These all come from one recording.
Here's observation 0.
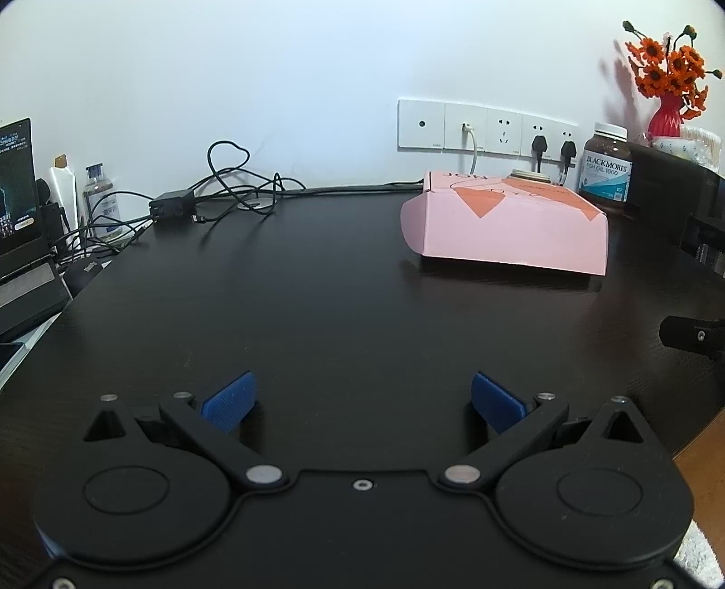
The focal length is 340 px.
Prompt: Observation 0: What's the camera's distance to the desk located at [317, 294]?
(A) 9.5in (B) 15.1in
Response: A

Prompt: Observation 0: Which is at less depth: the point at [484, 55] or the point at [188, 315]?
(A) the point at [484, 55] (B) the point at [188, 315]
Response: B

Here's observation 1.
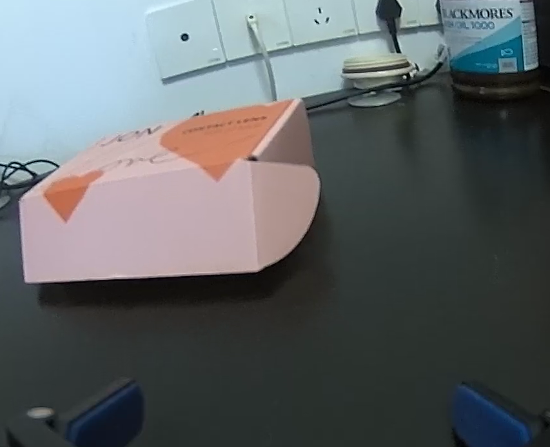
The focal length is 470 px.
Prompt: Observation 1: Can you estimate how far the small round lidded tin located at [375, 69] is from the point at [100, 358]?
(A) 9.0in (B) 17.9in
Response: B

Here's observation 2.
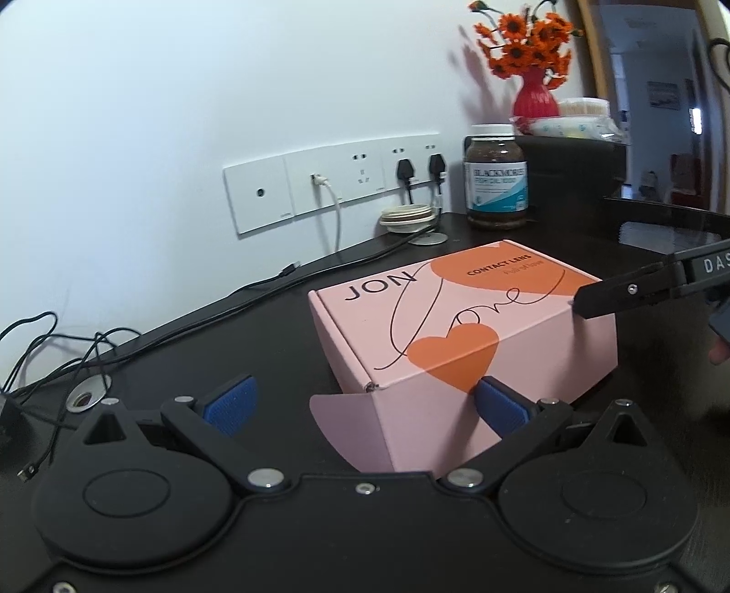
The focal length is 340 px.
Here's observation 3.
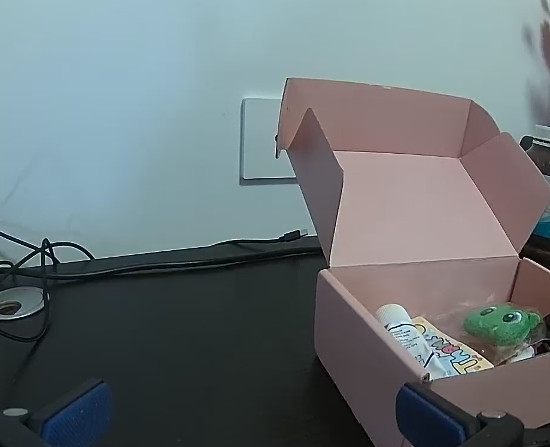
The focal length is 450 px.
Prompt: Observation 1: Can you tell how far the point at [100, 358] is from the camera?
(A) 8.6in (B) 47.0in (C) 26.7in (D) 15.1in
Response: A

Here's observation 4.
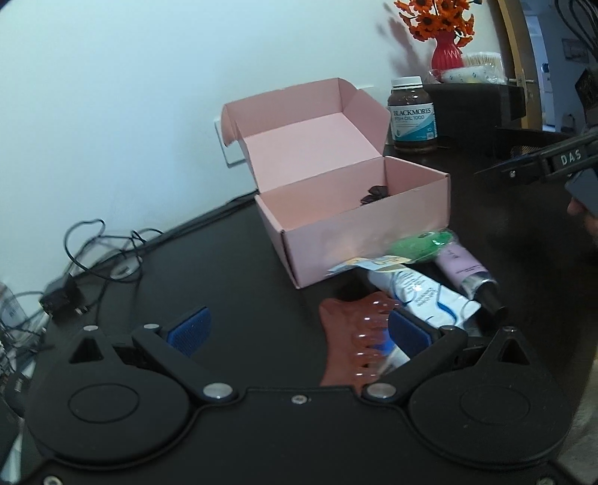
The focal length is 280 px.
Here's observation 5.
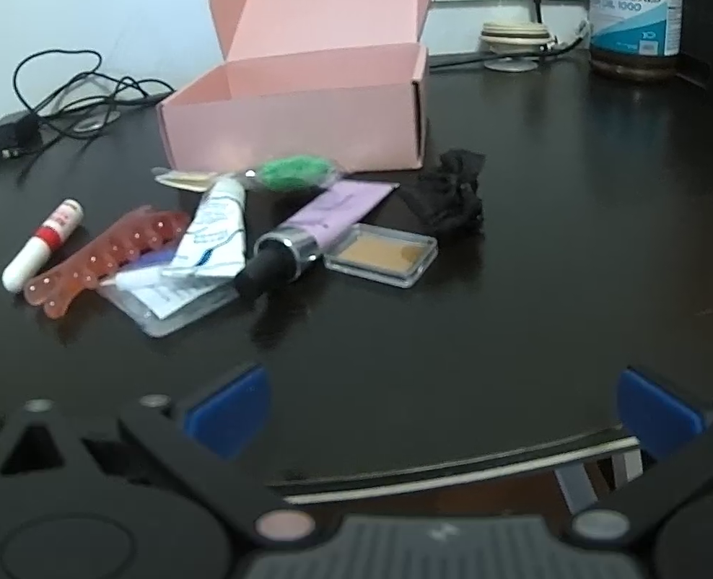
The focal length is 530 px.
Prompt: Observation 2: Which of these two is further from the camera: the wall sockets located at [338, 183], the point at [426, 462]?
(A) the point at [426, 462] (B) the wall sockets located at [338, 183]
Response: B

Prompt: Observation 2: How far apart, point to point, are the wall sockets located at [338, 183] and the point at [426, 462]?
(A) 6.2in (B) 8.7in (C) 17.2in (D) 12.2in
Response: C

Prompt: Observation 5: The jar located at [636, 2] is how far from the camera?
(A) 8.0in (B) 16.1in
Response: B

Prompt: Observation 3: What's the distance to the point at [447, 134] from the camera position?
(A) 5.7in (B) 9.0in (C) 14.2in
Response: C

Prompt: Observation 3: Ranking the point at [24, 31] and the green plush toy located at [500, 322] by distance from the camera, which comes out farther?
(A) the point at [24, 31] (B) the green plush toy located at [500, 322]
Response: A

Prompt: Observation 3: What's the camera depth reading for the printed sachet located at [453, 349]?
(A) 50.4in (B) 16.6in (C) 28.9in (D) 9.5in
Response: D

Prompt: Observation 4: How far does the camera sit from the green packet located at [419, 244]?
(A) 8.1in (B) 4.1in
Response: A

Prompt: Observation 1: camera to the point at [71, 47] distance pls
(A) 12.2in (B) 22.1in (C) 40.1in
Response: B

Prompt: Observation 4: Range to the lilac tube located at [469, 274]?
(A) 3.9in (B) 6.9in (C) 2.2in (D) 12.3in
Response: B

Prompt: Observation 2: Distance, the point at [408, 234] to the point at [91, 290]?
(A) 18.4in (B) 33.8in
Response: A

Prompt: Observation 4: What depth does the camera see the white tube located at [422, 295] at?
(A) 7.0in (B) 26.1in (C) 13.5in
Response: A

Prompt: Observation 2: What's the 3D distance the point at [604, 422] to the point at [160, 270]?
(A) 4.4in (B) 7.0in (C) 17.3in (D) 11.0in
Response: C

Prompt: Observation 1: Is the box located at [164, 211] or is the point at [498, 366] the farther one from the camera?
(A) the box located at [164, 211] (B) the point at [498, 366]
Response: A

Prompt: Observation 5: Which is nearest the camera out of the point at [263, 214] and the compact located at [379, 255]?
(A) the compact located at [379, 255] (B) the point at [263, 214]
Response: A

